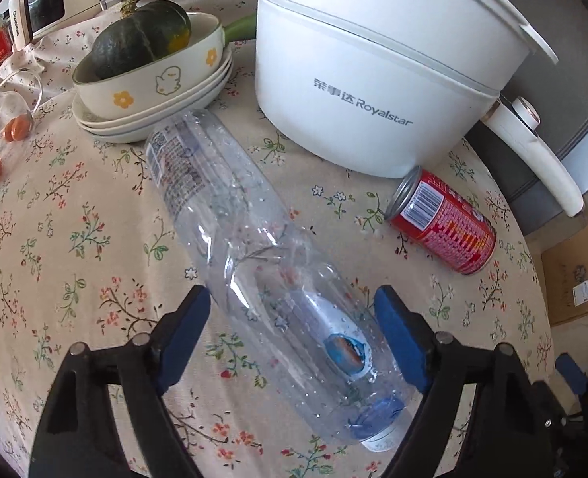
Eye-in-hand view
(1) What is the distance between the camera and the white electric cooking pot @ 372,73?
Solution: The camera is 10.6 cm from the white electric cooking pot @ 372,73.
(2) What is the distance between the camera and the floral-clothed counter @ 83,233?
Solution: The camera is 14.2 cm from the floral-clothed counter @ 83,233.
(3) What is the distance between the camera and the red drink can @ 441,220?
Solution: The camera is 14.2 cm from the red drink can @ 441,220.
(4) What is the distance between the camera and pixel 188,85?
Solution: The camera is 15.0 cm from pixel 188,85.
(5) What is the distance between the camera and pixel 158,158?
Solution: The camera is 11.9 cm from pixel 158,158.
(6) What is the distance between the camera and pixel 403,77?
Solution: The camera is 10.1 cm from pixel 403,77.
